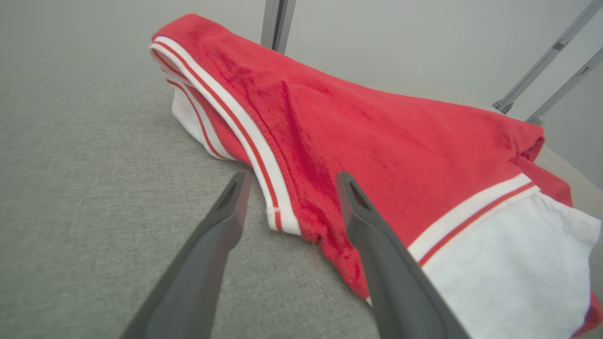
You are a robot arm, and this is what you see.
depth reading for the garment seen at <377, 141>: 17.0 centimetres
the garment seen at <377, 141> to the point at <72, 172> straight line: 20.9 centimetres
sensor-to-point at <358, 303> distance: 13.4 centimetres
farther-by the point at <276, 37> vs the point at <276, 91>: 38.5 centimetres
